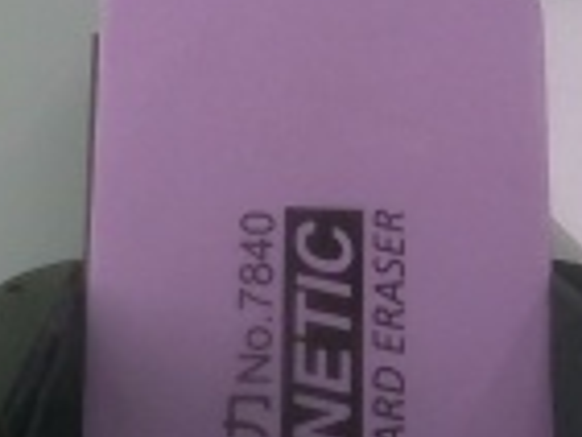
Input: What distance separates the eraser near (311, 335) from the camera, in meters? Reply in plain English.
Output: The camera is 0.083 meters from the eraser near (311, 335).
Input: Depth estimate for the point at (191, 92), please. Give it in meters. Reply in plain English.
Output: 0.087 meters or so.
Input: The point at (299, 204) is less than 0.04 meters from camera, true? Reply YES or NO.
Output: NO
Input: How far does the point at (249, 282) lie from the point of view of this shot, in meters? Reply in plain English.
Output: Roughly 0.083 meters from the viewpoint.
Input: Find the distance between the point at (534, 397) and the camera. Give it in meters. Reply in plain English.
Output: 0.085 meters.
Input: Estimate how far the eraser near (311, 335) lies from the point at (59, 340) in the physical scene. Give it in meters. Reply in plain English.
Output: Roughly 0.023 meters in a straight line.
Input: If I'm looking through this camera, how far away is the point at (59, 340), in meters? Reply in plain English.
Output: The point at (59, 340) sits about 0.078 meters away.
